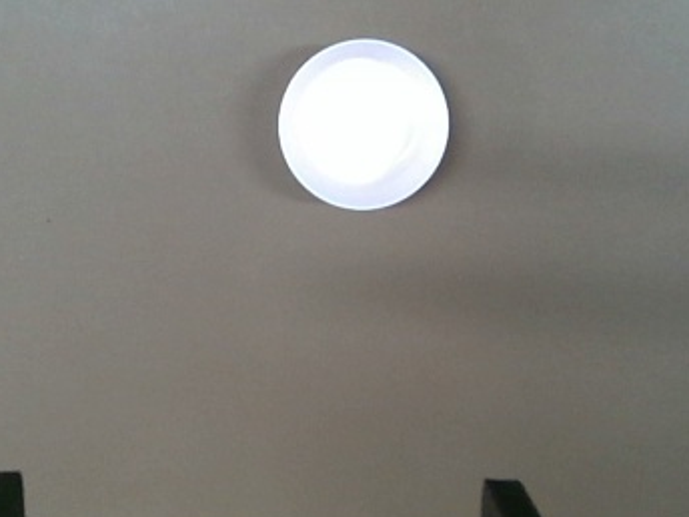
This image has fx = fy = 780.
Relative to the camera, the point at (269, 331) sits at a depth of 24.7 in.
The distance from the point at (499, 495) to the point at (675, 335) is 21.4 in.
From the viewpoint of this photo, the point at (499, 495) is 5.7 in away.
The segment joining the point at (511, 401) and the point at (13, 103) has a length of 18.1 in.
